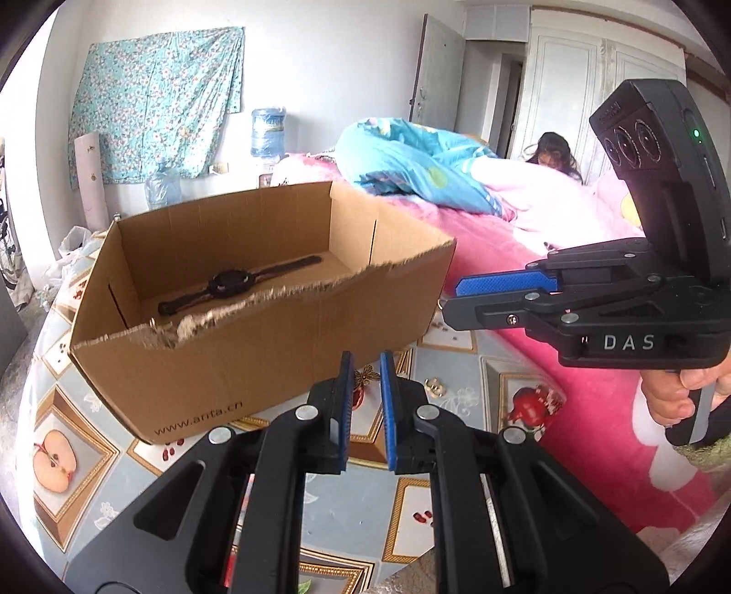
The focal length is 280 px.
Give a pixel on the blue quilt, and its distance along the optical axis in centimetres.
(411, 160), 53cm

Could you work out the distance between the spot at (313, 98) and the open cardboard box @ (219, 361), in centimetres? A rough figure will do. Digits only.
235

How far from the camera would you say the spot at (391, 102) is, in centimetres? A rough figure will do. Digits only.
217

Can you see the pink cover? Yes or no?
Yes

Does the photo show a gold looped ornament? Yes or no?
Yes

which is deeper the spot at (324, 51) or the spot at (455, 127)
spot at (455, 127)

